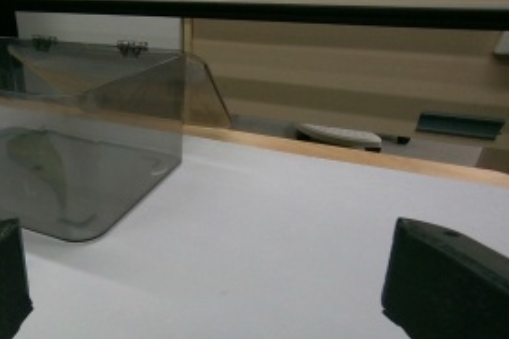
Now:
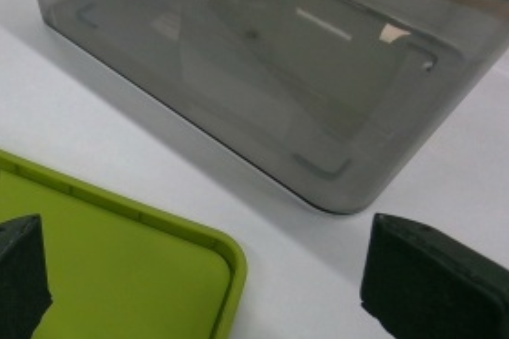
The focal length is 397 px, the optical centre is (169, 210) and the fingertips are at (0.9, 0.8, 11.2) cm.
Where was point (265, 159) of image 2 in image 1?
[38, 224]
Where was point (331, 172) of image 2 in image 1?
[80, 222]
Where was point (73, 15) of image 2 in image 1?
out of view
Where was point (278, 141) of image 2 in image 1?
[49, 214]
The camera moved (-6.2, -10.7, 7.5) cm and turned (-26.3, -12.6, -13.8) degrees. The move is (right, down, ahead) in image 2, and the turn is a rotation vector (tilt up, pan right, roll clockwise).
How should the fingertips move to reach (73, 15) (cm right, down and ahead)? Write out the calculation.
Same point in image 1: out of view, so can't triangulate
Depth by eye ≈ 21.4 cm
Right of the camera = (x − centre x) × depth ÷ focal length = (73 − 169) × 21.4 ÷ 397 = -5.2 cm
Down from the camera = (y − centre y) × depth ÷ focal length = (15 − 210) × 21.4 ÷ 397 = -10.5 cm
From the fingertips = (right, down, depth) − fingertips = (-5.2, -10.5, 21.4) − (0.9, 0.8, 11.2) = (-6.1, -11.3, 10.2) cm
Would closing now pinch that exact spot? no
